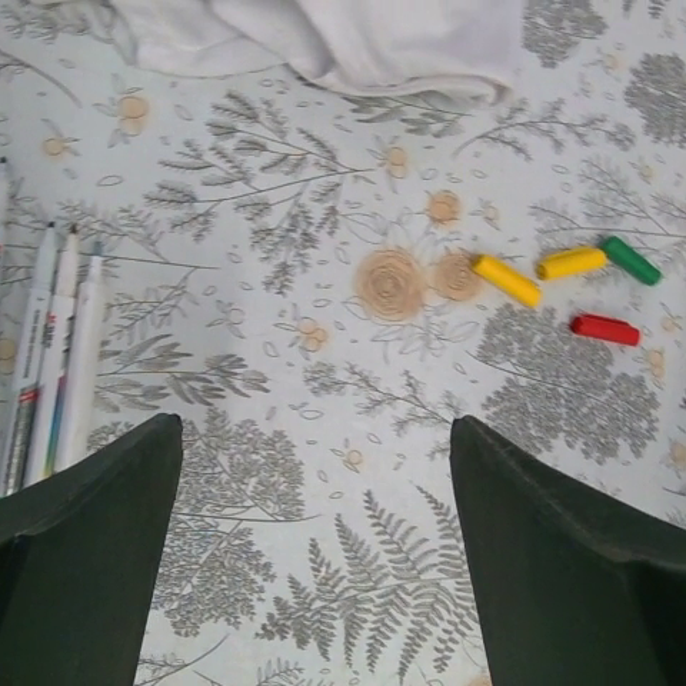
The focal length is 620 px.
### If the yellow cap at pixel (489, 267) were shoved to the right across the picture, would it head toward the middle or the edge?
The edge

### If the yellow cap at pixel (489, 267) were nudged slightly to the right from the camera's view, would the yellow cap at pixel (489, 267) and the green cap at pixel (623, 256) end up closer together or further apart?
Closer together

